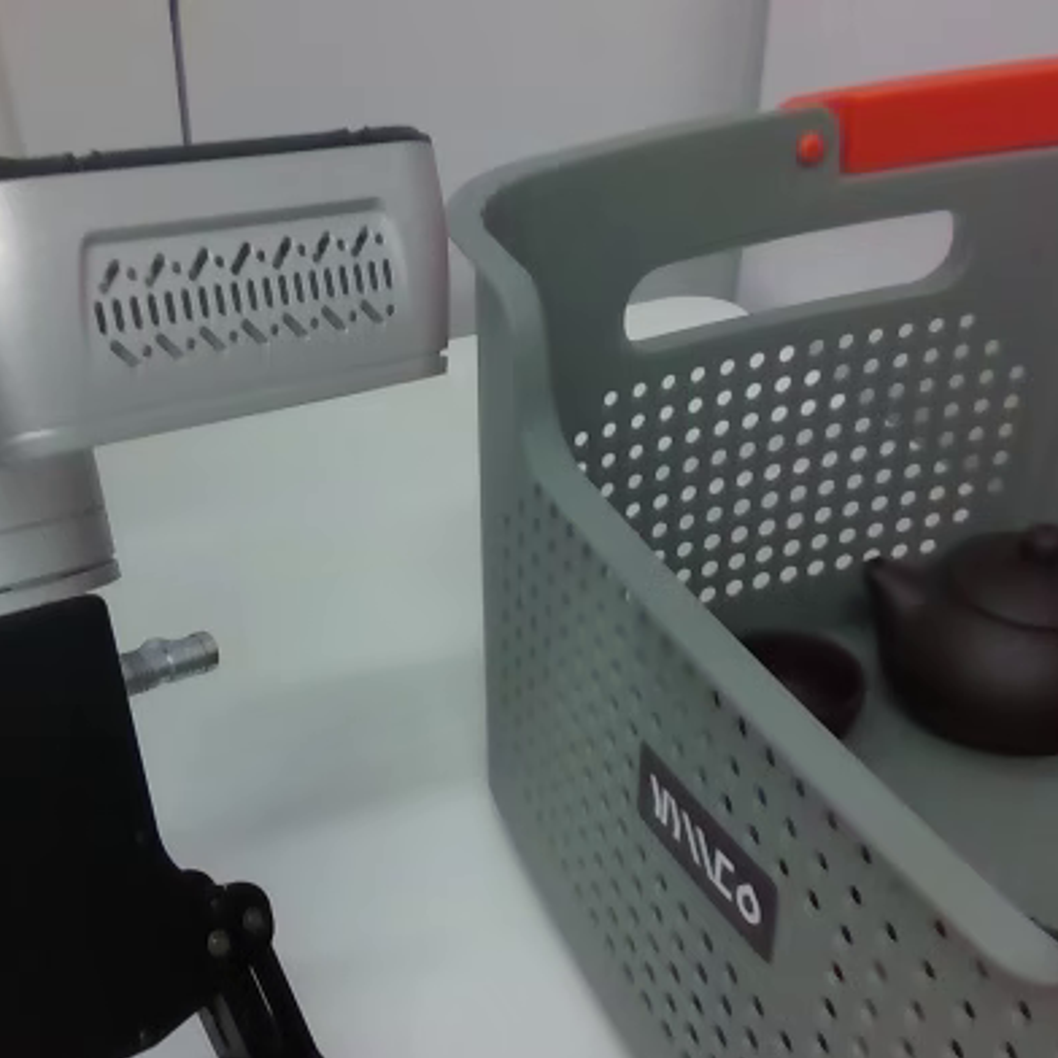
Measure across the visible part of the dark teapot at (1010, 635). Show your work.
Actual span: about 7.3 cm
Edges: (986, 533), (1040, 756)
Span in pixels = sqrt((1040 - 986)^2 + (756 - 533)^2) = 229 px
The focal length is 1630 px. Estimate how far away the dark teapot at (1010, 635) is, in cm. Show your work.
Distance from the camera = focal length * actual span / span in pixels = 1630 * 7.3 / 229 = 52.0 cm
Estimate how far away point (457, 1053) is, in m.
0.45
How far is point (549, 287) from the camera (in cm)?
46.2
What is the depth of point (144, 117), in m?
0.72
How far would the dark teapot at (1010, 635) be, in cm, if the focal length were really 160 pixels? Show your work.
Distance from the camera = focal length * actual span / span in pixels = 160 * 7.3 / 229 = 5.1 cm
